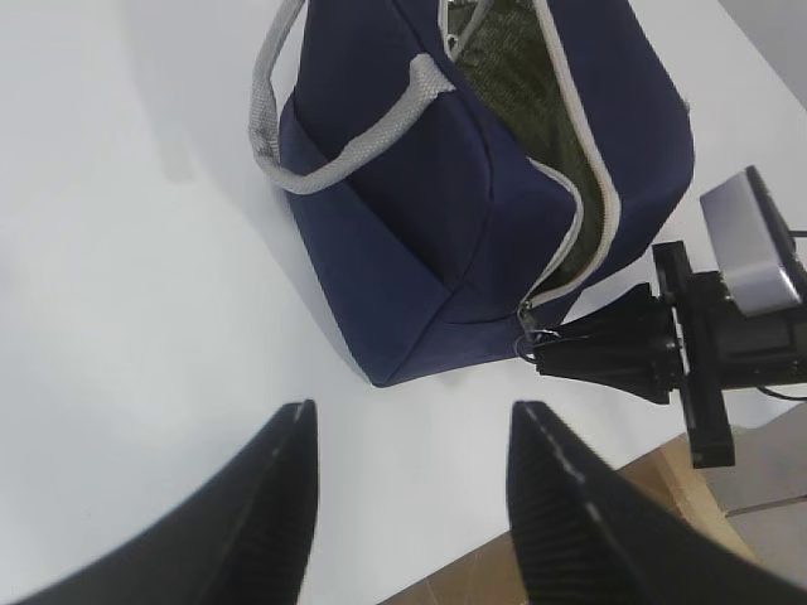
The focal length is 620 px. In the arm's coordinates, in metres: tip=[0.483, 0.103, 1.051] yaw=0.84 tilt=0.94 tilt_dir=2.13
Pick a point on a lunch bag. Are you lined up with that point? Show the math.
Lunch bag: at (477, 158)
Spot straight below the gripper: (228, 568)
Offset right in the image: about 0.055 m
Offset up in the image: about 0.144 m
Image right, in the arm's axes = (cos(yaw), sin(yaw)) = (cos(0.84), sin(0.84)) = (0.667, 0.745)
Image up, in the arm's axes = (-sin(yaw), cos(yaw)) = (-0.745, 0.667)
Move = offset right * image right + offset up * image up = 0.055 * (0.667, 0.745) + 0.144 * (-0.745, 0.667) = (-0.071, 0.137) m
Goal = tip + move = (0.483, 0.103) + (-0.071, 0.137) = (0.412, 0.240) m
Length of the move = sqrt((-0.071)^2 + 0.137^2) = 0.154 m
Lined up (within 0.02 m)? 0.154 >= 0.02, so no
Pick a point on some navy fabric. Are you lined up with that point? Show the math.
Navy fabric: at (430, 245)
Spot straight below the gripper: (228, 568)
Offset right in the image: about 0.060 m
Offset up in the image: about 0.140 m
Image right, in the arm's axes = (cos(yaw), sin(yaw)) = (cos(0.84), sin(0.84)) = (0.667, 0.745)
Image up, in the arm's axes = (-sin(yaw), cos(yaw)) = (-0.745, 0.667)
Move = offset right * image right + offset up * image up = 0.060 * (0.667, 0.745) + 0.140 * (-0.745, 0.667) = (-0.064, 0.138) m
Goal = tip + move = (0.483, 0.103) + (-0.064, 0.138) = (0.419, 0.241) m
Length of the move = sqrt((-0.064)^2 + 0.138^2) = 0.152 m
Lined up (within 0.02 m)? 0.152 >= 0.02, so no
